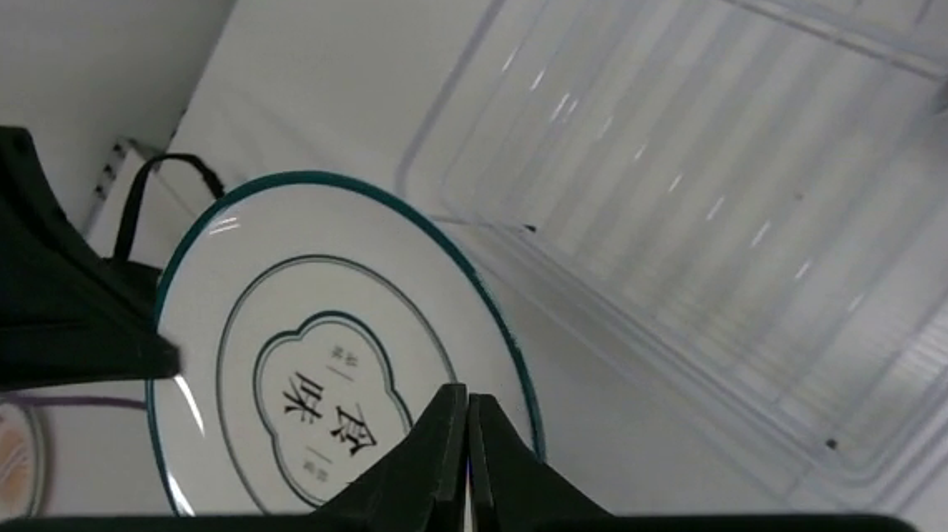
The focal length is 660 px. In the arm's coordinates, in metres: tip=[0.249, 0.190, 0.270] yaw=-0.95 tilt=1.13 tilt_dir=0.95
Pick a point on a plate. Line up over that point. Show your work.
Plate: at (320, 308)
Spot straight below the gripper: (732, 417)
Gap right in the image ≈ -0.085 m
Gap up in the image ≈ 0.037 m
Image right, in the arm's axes = (cos(yaw), sin(yaw)) = (cos(-0.95), sin(-0.95)) = (0.582, -0.813)
Image up, in the arm's axes = (-sin(yaw), cos(yaw)) = (0.813, 0.582)
Move = gap right · image right + gap up · image up = -0.085 · (0.582, -0.813) + 0.037 · (0.813, 0.582) = (-0.019, 0.091) m
New position = tip + move = (0.249, 0.190) + (-0.019, 0.091) = (0.230, 0.281) m
Distance to move = √((-0.019)² + 0.091²) = 0.093 m
Lined up before moving (within 0.02 m)? 0.093 ≥ 0.02, so no
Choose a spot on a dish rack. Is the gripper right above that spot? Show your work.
Dish rack: at (686, 133)
Spot straight below the gripper: (732, 417)
Gap right in the image ≈ -0.015 m
Gap up in the image ≈ 0.178 m
Image right, in the arm's axes = (cos(yaw), sin(yaw)) = (cos(-0.95), sin(-0.95)) = (0.582, -0.813)
Image up, in the arm's axes = (-sin(yaw), cos(yaw)) = (0.813, 0.582)
Move = gap right · image right + gap up · image up = -0.015 · (0.582, -0.813) + 0.178 · (0.813, 0.582) = (0.136, 0.116) m
New position = tip + move = (0.249, 0.190) + (0.136, 0.116) = (0.385, 0.306) m
Distance to move = √(0.136² + 0.116²) = 0.179 m
Lined up (within 0.02 m)? 0.179 ≥ 0.02, so no
